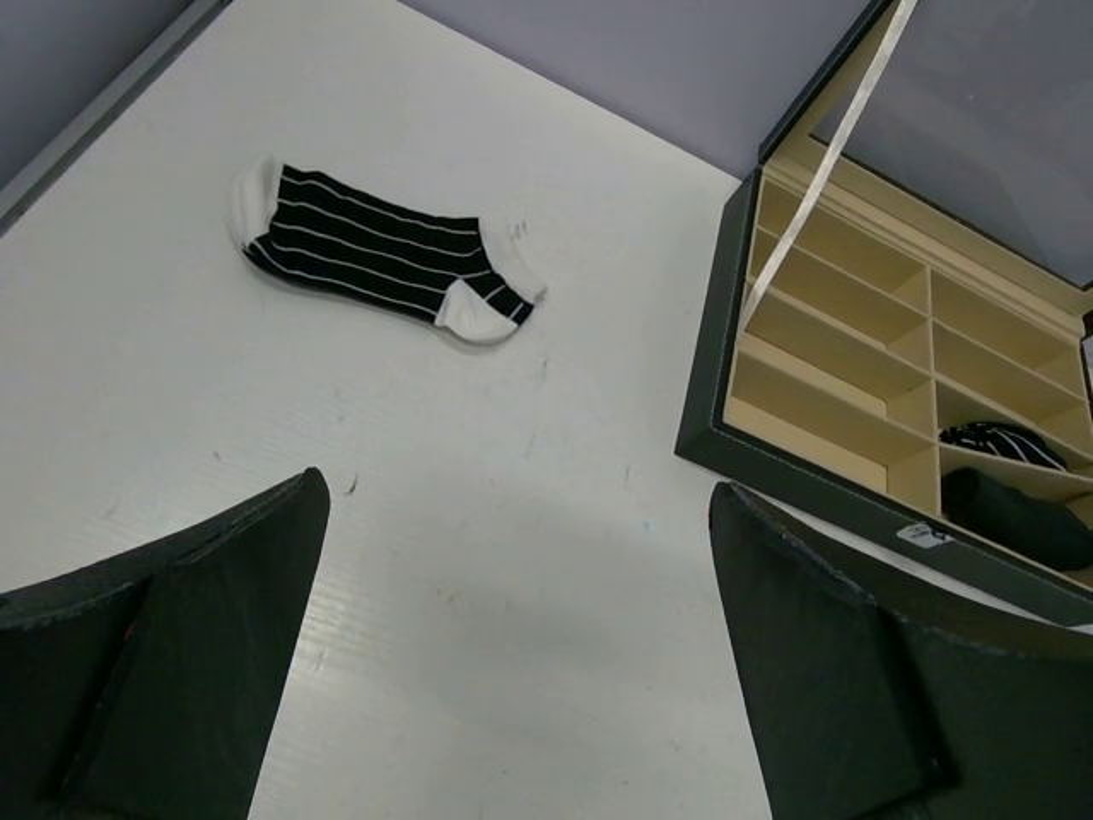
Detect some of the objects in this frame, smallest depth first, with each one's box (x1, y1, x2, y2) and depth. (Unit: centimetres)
black striped sock: [232, 159, 535, 343]; 40.0 cm
black rolled sock: [943, 468, 1093, 571]; 45.9 cm
black striped sock: [939, 422, 1067, 472]; 48.3 cm
black storage box: [676, 0, 1093, 625]; 55.0 cm

